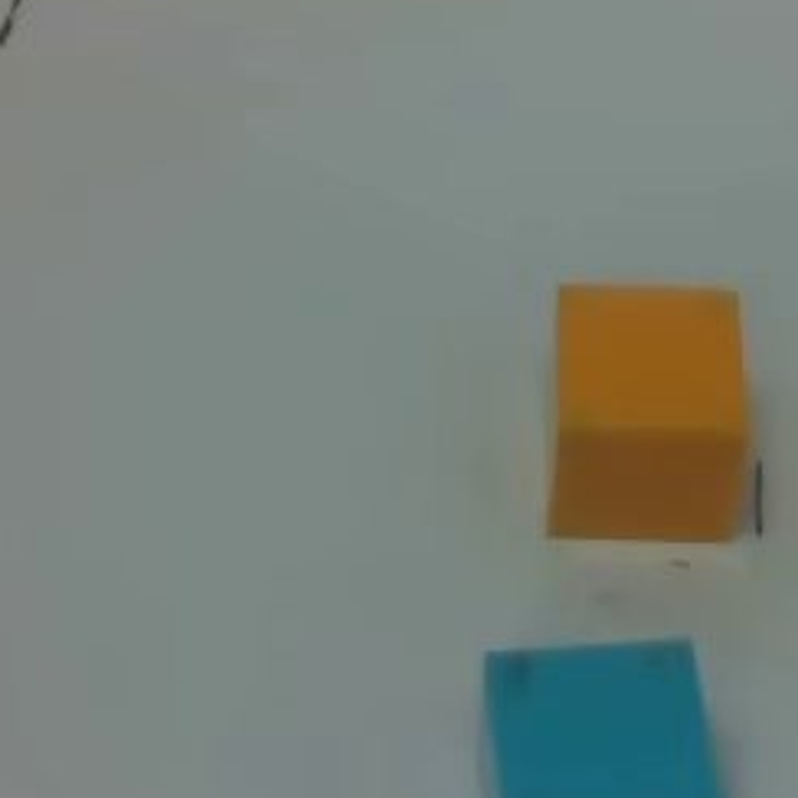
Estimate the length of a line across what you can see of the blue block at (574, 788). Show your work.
Real span ≈ 4.1 cm
Endpoints: (492, 794), (717, 779)
Apparent span = √((717 - 492)² + (794 - 779)²) = 225 px
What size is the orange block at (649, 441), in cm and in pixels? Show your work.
Real span ≈ 5.4 cm
Endpoints: (646, 537), (656, 289)
Apparent span = √((656 - 646)² + (537 - 289)²) = 248 px
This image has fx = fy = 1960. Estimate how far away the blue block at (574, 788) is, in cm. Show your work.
Depth = focal length × real span / apparent span = 1960 × 4.1 / 225 = 35.7 cm
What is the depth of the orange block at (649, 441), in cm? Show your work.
Depth = focal length × real span / apparent span = 1960 × 5.4 / 248 = 42.7 cm
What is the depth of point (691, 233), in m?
0.500
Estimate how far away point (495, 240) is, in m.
0.497
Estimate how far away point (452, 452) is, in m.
0.452
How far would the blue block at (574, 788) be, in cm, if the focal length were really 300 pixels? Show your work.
Depth = focal length × real span / apparent span = 300 × 4.1 / 225 = 5.5 cm
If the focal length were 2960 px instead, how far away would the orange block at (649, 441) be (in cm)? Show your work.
Depth = focal length × real span / apparent span = 2960 × 5.4 / 248 = 64.5 cm
